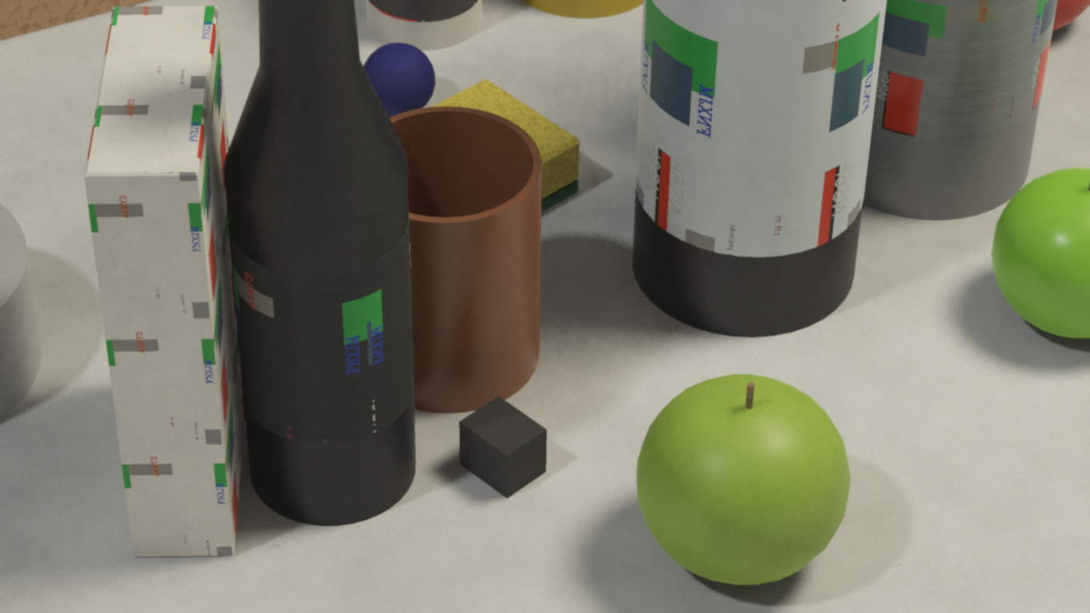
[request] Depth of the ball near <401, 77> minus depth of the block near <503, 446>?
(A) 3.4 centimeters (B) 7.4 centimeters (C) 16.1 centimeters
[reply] C
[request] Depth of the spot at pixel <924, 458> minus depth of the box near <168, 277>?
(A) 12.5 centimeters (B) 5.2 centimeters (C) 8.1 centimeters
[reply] A
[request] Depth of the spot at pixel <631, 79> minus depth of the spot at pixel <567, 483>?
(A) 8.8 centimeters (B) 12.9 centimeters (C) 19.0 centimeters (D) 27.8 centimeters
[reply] C
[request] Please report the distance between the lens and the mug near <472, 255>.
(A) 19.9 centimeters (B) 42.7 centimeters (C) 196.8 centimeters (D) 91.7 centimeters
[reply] D
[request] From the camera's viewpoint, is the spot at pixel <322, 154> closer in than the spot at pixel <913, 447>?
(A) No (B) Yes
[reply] B
